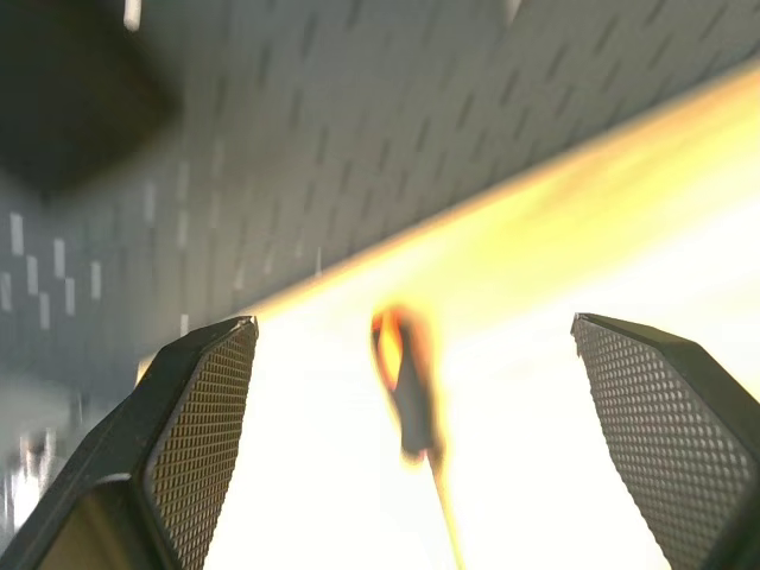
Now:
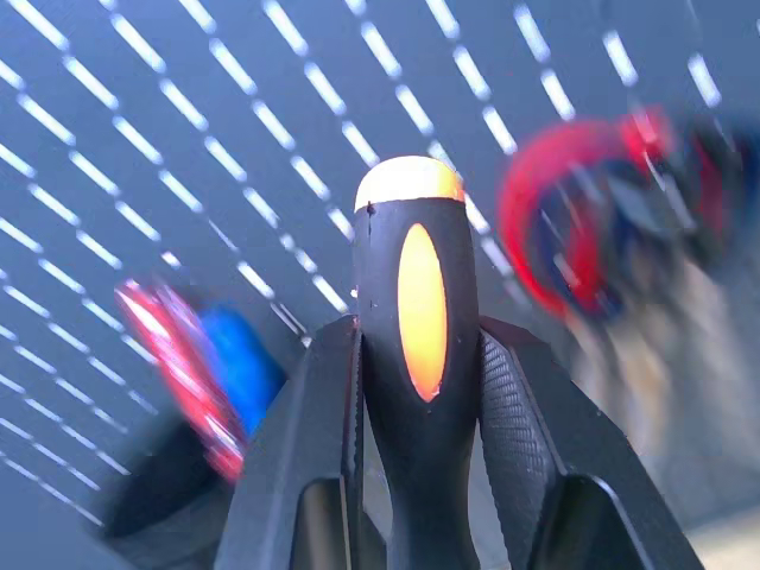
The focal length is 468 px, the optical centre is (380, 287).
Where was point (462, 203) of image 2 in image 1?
moved
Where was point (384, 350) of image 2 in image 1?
moved
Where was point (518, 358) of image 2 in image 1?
on the gripper
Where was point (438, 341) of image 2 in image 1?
moved
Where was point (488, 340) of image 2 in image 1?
on the gripper
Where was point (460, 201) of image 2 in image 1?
moved
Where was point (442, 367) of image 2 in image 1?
moved
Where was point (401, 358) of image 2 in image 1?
moved
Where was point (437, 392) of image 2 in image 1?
moved
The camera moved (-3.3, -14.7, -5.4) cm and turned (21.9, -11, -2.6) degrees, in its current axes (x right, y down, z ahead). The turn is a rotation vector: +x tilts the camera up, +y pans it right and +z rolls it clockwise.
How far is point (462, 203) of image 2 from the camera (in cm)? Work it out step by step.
Match in image 1: it moved, so can't triangulate
Depth ~ 8.9 cm
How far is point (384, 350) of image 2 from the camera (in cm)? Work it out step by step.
Match in image 1: it moved, so can't triangulate
Depth ~ 8.3 cm
